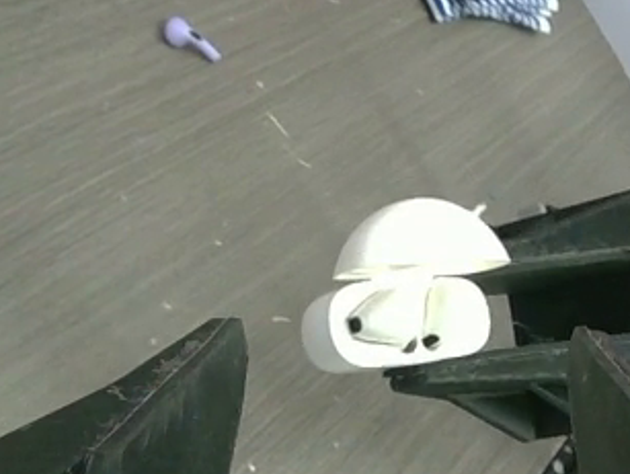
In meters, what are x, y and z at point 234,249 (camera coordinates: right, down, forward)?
(-0.040, 0.006, 0.421)

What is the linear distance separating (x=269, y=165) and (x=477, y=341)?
0.882 feet

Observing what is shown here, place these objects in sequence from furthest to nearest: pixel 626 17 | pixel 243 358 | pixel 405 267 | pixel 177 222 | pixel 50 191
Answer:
pixel 626 17
pixel 177 222
pixel 50 191
pixel 405 267
pixel 243 358

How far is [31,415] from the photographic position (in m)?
0.34

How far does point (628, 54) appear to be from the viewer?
0.76 m

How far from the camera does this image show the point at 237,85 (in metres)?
0.46

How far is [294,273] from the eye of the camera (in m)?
0.44

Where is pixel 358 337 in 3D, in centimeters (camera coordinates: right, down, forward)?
(1.0, 2.3, 18.7)

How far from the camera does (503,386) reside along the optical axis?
0.698ft

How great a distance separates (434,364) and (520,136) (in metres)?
0.41

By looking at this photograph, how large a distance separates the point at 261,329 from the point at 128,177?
0.325ft

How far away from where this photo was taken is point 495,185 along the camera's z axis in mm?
549

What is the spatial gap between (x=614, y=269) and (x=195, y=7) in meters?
0.30

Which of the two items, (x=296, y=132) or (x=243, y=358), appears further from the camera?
(x=296, y=132)

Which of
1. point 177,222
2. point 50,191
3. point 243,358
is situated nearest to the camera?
point 243,358

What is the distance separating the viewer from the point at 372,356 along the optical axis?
18.8 centimetres

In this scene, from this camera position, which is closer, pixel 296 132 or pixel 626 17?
pixel 296 132

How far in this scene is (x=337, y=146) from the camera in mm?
482

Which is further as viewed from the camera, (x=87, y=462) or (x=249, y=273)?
(x=249, y=273)

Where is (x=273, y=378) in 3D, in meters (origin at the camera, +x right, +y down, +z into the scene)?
(-0.020, 0.071, 0.408)

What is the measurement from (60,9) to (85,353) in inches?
6.77

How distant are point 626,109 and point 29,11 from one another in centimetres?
49.3

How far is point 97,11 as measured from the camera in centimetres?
42.4
